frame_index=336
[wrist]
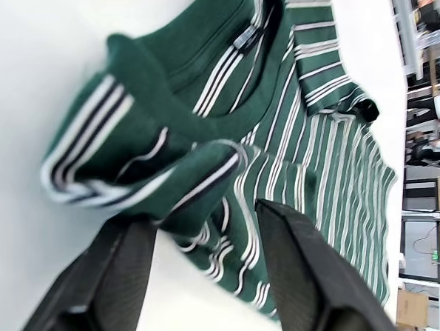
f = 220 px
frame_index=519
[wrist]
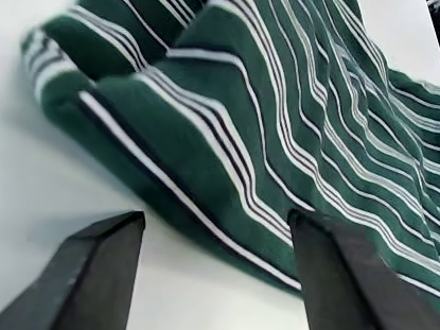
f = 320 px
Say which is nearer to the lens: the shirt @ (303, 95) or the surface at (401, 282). surface at (401, 282)
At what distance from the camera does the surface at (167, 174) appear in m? 0.103
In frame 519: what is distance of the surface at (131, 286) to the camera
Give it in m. 0.087
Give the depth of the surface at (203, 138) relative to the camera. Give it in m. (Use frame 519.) 0.107
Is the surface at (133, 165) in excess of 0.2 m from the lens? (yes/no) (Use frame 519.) no
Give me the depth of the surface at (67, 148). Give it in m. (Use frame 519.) 0.099
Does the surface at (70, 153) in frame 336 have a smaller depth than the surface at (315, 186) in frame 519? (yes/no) yes
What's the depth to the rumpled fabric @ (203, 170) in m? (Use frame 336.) 0.086
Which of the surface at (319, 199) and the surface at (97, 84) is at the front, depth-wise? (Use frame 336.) surface at (97, 84)
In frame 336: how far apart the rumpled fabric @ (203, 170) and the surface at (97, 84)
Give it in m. 0.047
